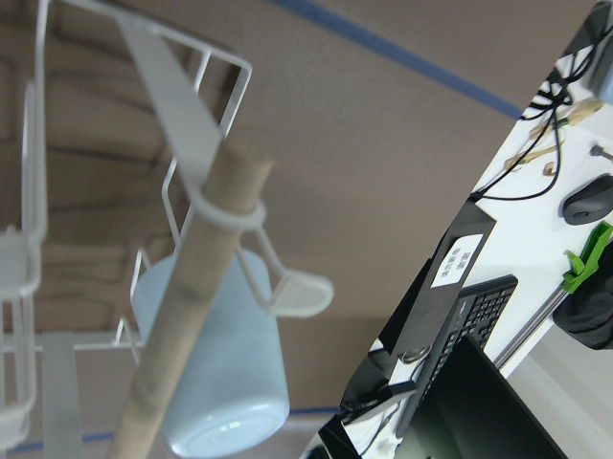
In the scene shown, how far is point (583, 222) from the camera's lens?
73.3 cm

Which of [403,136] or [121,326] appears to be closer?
[121,326]

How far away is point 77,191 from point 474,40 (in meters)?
0.292

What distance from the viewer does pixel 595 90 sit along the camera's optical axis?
55.6 centimetres

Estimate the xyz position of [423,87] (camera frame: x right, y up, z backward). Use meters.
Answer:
(0.087, 0.106, -0.332)

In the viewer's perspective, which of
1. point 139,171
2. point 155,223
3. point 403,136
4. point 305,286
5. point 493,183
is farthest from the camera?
point 493,183

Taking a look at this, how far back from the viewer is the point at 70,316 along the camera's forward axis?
0.317m

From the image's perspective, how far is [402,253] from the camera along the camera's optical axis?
443mm

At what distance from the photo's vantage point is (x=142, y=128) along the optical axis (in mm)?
258

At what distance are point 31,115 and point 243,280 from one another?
0.447 feet

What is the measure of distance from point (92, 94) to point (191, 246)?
0.171 meters

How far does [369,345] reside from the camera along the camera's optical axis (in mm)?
521

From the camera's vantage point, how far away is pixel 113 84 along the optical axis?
23.8 cm

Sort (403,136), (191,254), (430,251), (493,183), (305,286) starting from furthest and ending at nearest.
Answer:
(493,183), (430,251), (403,136), (305,286), (191,254)

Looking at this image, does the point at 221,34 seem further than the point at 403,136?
No

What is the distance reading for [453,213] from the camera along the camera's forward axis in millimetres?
438

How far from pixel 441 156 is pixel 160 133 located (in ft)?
0.772

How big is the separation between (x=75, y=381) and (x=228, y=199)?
258 mm

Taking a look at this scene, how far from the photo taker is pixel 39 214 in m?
0.126

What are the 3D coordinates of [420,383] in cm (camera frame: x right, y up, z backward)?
(21.7, -30.0, -84.9)

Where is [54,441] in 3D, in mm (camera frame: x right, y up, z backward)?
(-148, -125, -257)

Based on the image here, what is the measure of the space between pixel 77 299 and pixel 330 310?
0.764 ft
